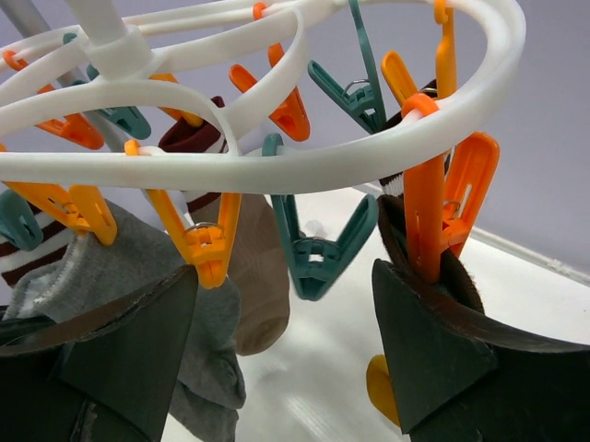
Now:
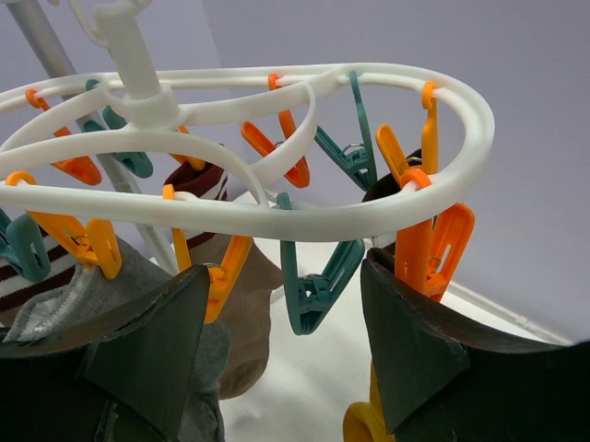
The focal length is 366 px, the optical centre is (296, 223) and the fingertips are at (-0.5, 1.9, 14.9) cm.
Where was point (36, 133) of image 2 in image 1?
[9, 97]
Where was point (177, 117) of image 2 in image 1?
[150, 63]
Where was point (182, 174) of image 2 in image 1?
[177, 132]
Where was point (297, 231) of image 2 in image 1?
[271, 181]
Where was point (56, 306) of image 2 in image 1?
[53, 278]
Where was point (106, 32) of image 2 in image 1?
out of view
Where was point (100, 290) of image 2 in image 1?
[98, 257]
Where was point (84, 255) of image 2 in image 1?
[75, 222]
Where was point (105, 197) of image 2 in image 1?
[65, 159]
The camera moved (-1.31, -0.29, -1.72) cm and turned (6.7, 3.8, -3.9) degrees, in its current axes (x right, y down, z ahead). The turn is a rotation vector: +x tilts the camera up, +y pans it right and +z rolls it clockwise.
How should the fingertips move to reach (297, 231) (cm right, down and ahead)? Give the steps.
Match in image 1: (271, 181)
Lens distortion: small
Without the rotation = (271, 181) rotated by (-6.7, -3.8, 3.9) degrees = (248, 221)
Disparity in x = 248 - 297 = -49 px
Pixels from centre = 248 - 296 = -48 px
Depth = (focal length * move right - pixels from centre * move ahead) / disparity = (366 * (-1.31) - (-48) * (-1.72)) / (-49) = (-479.46 - 82.56) / (-49) = -562.02 / (-49) = 11.5 cm
Right of the camera = (x - centre x) * depth / focal length = (297 - 296) * 11.5 / 366 = 0.0 cm
Down from the camera = (y - centre y) * depth / focal length = (231 - 223) * 11.5 / 366 = 0.3 cm
Offset = (right, down, depth) - fingertips = (0.0, 0.3, 11.5) - (-0.5, 1.9, 14.9) = (0.5, -1.6, -3.4) cm
If I closed now, would that point be between the fingertips? no
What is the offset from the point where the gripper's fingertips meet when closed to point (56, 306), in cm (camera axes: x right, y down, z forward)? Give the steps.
Match in image 1: (53, 278)
Lens distortion: small
Without the rotation = (53, 278) rotated by (-6.7, -3.8, 3.9) degrees = (5, 308)
Disparity in x = 5 - 56 = -51 px
Pixels from centre = 5 - 296 = -291 px
Depth = (focal length * move right - pixels from centre * move ahead) / disparity = (366 * (-1.31) - (-291) * (-1.72)) / (-51) = (-479.46 - 500.52) / (-51) = -979.98 / (-51) = 19.2 cm
Right of the camera ~ -12.8 cm
Down from the camera ~ 4.4 cm
Offset = (right, down, depth) - fingertips = (-12.8, 4.4, 19.2) - (-0.5, 1.9, 14.9) = (-12.3, 2.5, 4.3) cm
If I closed now, would that point be between the fingertips? no
